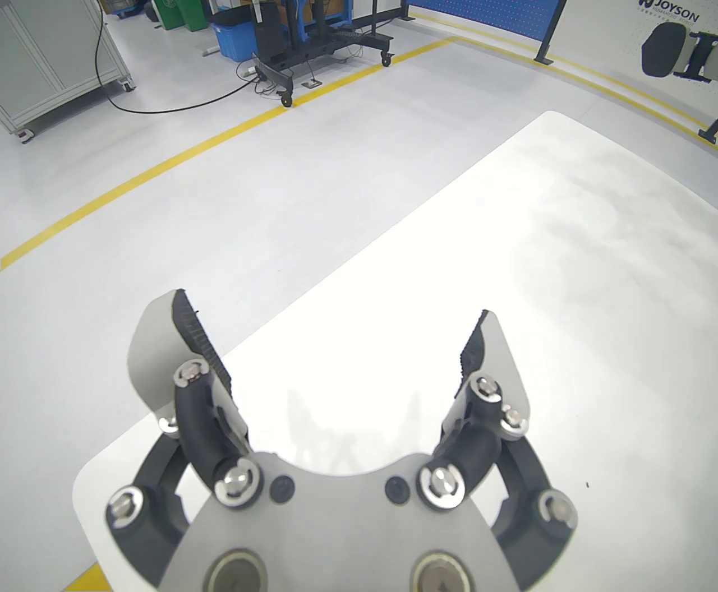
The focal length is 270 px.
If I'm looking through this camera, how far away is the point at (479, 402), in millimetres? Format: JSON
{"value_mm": 81}
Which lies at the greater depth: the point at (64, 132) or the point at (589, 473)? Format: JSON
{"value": "point at (64, 132)"}
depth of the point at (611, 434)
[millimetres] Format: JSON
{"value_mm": 254}
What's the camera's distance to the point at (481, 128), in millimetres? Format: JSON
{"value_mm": 1609}
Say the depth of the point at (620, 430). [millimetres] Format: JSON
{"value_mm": 256}
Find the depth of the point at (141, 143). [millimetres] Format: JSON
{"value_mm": 1575}
